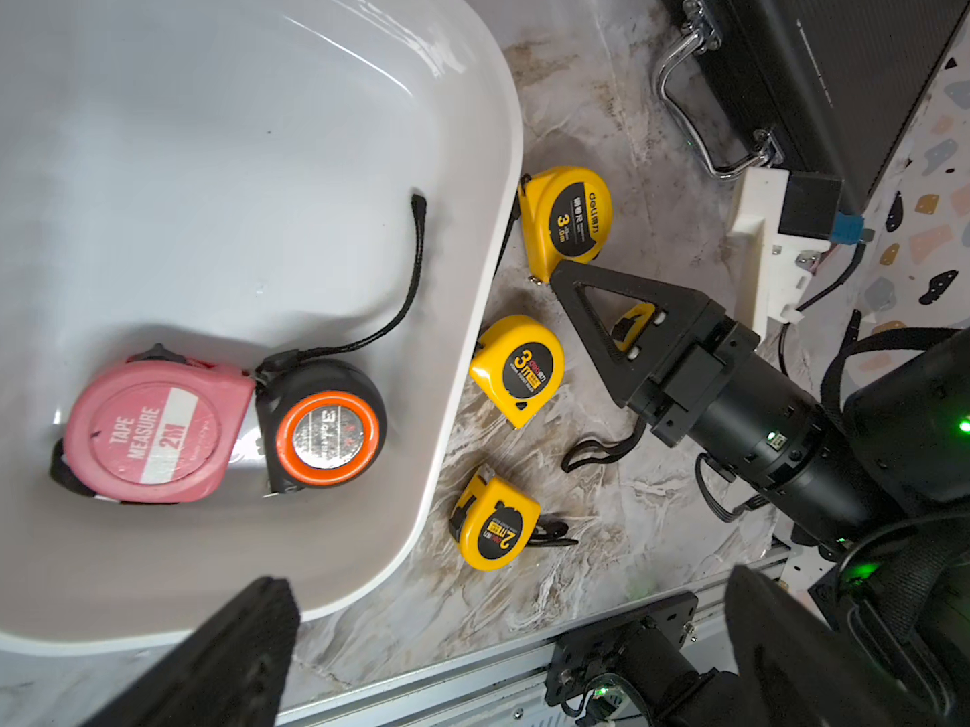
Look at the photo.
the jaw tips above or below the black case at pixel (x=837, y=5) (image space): below
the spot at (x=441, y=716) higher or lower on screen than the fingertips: lower
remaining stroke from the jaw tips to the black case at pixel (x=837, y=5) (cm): 25.8
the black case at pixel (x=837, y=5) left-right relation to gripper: right
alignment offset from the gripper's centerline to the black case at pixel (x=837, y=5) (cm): right 19.2, up 13.4
